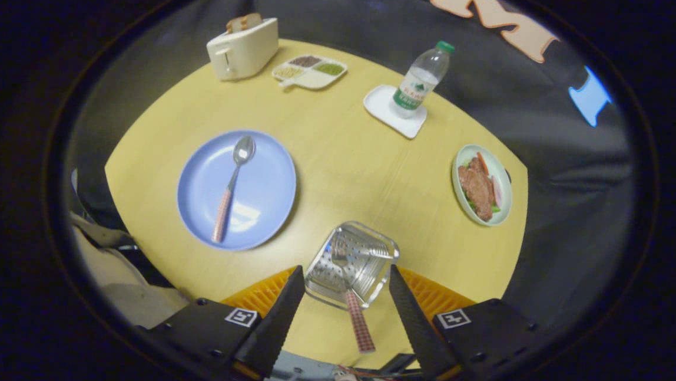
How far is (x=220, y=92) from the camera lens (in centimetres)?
36.3

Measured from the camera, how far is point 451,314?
0.059 m

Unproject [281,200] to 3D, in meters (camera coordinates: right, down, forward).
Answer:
(-0.087, 0.018, 0.287)

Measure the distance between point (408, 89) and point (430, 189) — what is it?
0.728 feet

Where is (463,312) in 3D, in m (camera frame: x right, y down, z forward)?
(0.057, 0.066, 0.057)

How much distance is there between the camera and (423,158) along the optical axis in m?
0.351

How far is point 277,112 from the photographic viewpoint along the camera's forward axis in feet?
1.157

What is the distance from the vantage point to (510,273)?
28.3 centimetres

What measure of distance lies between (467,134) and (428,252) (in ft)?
1.158

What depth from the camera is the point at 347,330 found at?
24.3 centimetres

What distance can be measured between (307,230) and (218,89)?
0.469 metres

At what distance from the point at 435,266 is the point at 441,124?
1.189 ft

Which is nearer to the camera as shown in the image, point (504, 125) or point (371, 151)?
point (371, 151)

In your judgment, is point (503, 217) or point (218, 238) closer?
point (218, 238)

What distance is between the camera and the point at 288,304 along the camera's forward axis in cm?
10.0

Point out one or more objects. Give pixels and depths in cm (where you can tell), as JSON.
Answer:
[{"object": "fork", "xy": [359, 322]}, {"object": "metal wire cutlery holder", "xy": [387, 250]}, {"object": "spoon", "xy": [233, 178], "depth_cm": 29.3}, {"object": "water bottle", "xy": [421, 78]}, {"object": "blue plate", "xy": [266, 197], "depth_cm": 29.4}, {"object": "divided snack tray", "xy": [309, 71], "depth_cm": 38.2}]

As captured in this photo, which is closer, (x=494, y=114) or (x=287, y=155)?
(x=287, y=155)

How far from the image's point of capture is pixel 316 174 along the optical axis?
12.66 inches
